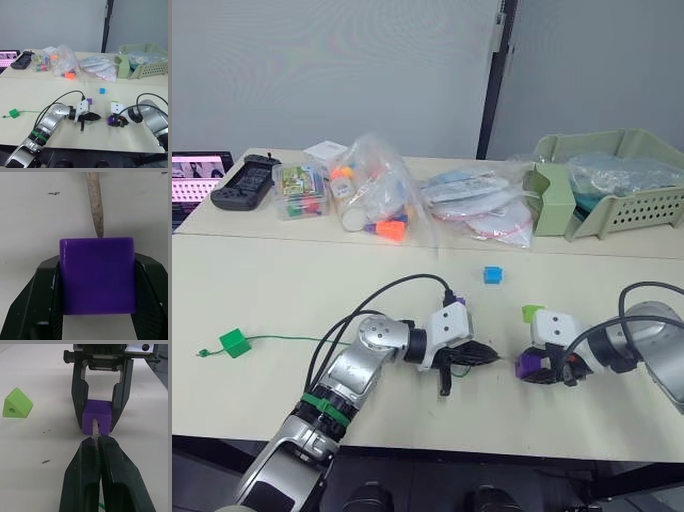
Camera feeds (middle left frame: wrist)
Prompt: Compute the depth of the purple block at (97, 274) in camera coordinates. Use m.
Response: 0.077 m.

Prompt: To grasp the purple block at (97, 274), what opening width is needed (m)?
Response: 0.027 m.

